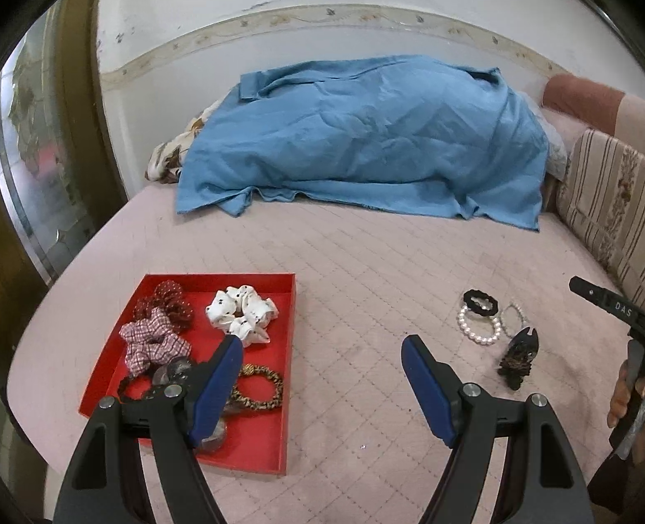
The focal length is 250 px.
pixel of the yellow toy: no yellow toy in view
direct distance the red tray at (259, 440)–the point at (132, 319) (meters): 0.242
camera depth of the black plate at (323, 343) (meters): no black plate in this image
